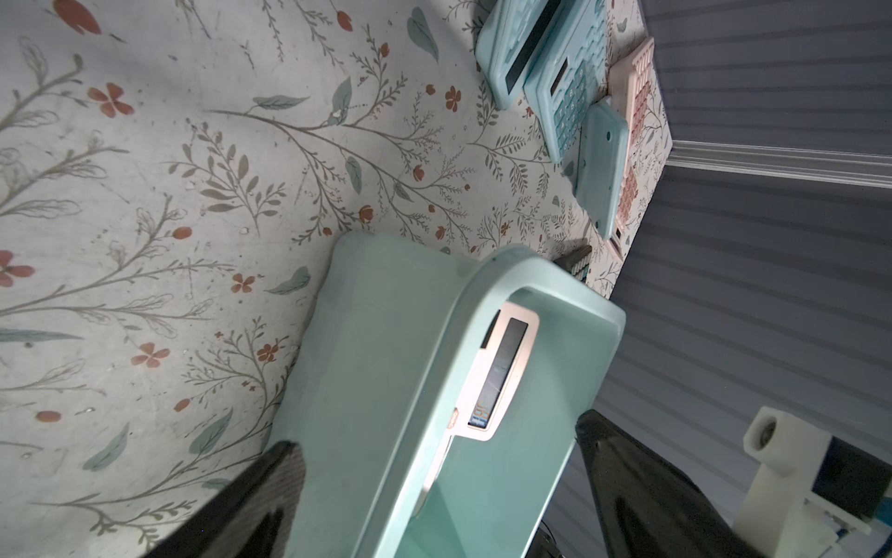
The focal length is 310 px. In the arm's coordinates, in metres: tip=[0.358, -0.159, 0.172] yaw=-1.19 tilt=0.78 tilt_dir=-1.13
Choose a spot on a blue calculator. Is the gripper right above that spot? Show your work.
Blue calculator: pixel (568, 72)
Going straight down, the gripper lands at: (417, 428)
Error right in the image ≈ 0.269 m
Error up in the image ≈ 0.127 m
Image right, in the arm's axes = (cos(yaw), sin(yaw)) = (cos(-1.19), sin(-1.19)) = (0.372, -0.928)
Image up, in the arm's axes = (-sin(yaw), cos(yaw)) = (0.928, 0.372)
Move = error right × image right + error up × image up = 0.269 × (0.372, -0.928) + 0.127 × (0.928, 0.372) = (0.218, -0.202) m
Goal = tip + move = (0.358, -0.159) + (0.218, -0.202) = (0.576, -0.361) m
Length of the move = √(0.218² + (-0.202)²) = 0.297 m
Lined up (within 0.02 m)? 0.297 ≥ 0.02, so no
